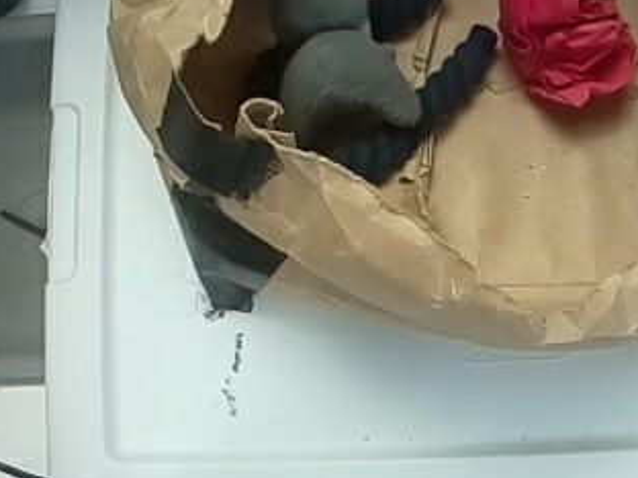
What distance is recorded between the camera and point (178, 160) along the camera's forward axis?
186 mm

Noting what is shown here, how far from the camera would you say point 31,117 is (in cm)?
35.1

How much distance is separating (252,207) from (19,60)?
0.744 feet

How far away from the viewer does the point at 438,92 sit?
283mm

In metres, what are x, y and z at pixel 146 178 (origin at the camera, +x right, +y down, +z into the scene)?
(-0.076, -0.026, 0.313)

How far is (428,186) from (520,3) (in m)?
0.081

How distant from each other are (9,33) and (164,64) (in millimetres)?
207

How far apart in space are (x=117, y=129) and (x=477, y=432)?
20.6 centimetres

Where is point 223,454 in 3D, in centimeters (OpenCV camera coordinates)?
(-4.1, 8.9, 28.0)

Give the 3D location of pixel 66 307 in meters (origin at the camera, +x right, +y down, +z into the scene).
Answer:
(-0.110, 0.030, 0.306)

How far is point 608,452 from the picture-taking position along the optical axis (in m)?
0.254

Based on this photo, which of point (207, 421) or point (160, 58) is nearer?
point (160, 58)

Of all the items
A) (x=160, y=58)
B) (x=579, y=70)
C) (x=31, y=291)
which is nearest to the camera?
(x=160, y=58)

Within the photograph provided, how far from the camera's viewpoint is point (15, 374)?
321mm

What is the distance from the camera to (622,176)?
0.282 m

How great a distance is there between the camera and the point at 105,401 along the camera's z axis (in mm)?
293

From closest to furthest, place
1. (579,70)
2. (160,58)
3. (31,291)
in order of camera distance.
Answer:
1. (160,58)
2. (579,70)
3. (31,291)

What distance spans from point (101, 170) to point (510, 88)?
184 mm

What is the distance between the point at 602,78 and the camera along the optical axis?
26.9cm

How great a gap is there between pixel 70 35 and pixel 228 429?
19.6 cm

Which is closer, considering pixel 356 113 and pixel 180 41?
pixel 180 41

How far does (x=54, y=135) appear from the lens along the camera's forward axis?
1.065ft

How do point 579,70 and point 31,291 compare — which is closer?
point 579,70
